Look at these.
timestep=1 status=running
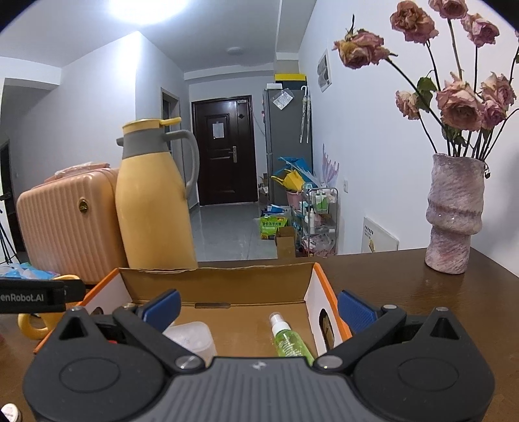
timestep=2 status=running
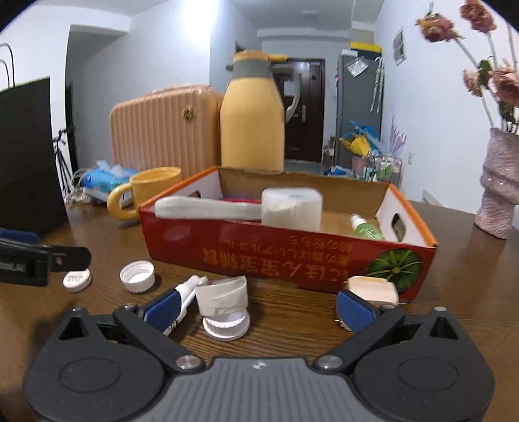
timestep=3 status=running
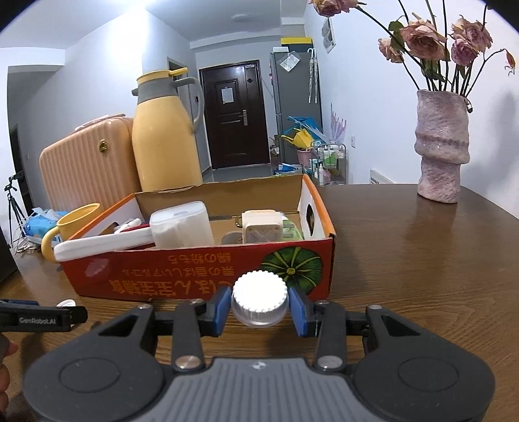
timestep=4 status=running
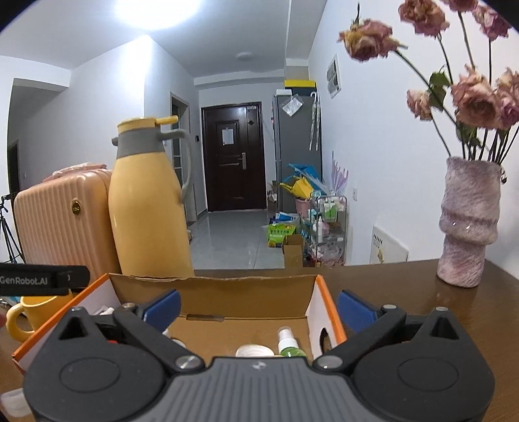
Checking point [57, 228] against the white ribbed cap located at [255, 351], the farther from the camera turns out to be point [57, 228].
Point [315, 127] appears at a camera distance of two thousand six hundred forty millimetres.
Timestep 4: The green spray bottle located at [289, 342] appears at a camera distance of two hundred forty-eight millimetres.
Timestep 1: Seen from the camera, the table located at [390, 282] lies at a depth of three hundred ninety-eight millimetres.
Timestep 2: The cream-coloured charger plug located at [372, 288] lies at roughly one hundred eighty-five millimetres from the camera.
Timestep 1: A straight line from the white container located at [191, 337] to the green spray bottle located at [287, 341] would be one hundred twelve millimetres long.
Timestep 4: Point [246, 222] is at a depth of three thousand nine hundred seventy-two millimetres.
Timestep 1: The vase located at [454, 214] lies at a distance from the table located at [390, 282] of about one hundred eighty-seven millimetres.
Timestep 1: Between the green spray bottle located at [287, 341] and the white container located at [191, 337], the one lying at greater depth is the green spray bottle.
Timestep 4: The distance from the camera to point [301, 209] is two thousand five hundred eighty-five millimetres.
